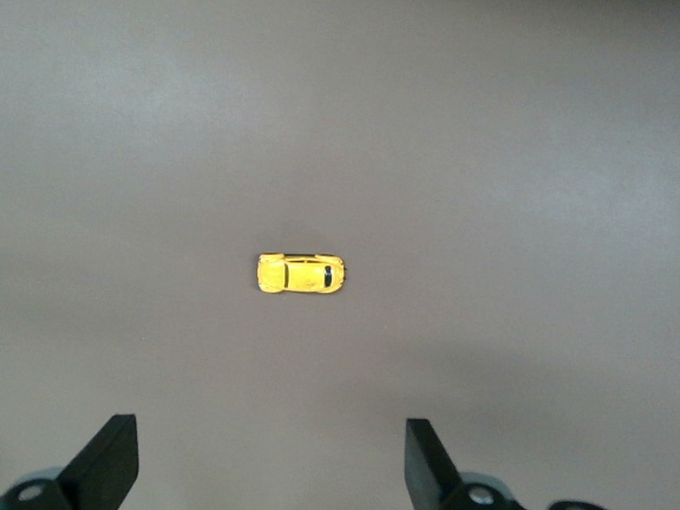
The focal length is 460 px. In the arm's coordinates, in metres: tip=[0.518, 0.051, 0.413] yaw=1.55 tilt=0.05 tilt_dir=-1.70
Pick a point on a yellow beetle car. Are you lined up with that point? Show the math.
Yellow beetle car: at (295, 272)
Going straight down, the gripper lands at: (307, 276)
Offset right in the image ≈ -0.014 m
Offset up in the image ≈ 0.005 m
Image right, in the arm's axes = (cos(yaw), sin(yaw)) = (cos(1.55), sin(1.55)) = (0.021, 1.000)
Image up, in the arm's axes = (-sin(yaw), cos(yaw)) = (-1.000, 0.021)
Move = offset right × image right + offset up × image up = -0.014 × (0.021, 1.000) + 0.005 × (-1.000, 0.021) = (-0.005, -0.014) m
Goal = tip + move = (0.518, 0.051) + (-0.005, -0.014) = (0.513, 0.037) m
Distance to move = √((-0.005)² + (-0.014)²) = 0.015 m
Lined up (within 0.02 m)? 0.015 < 0.02, so yes
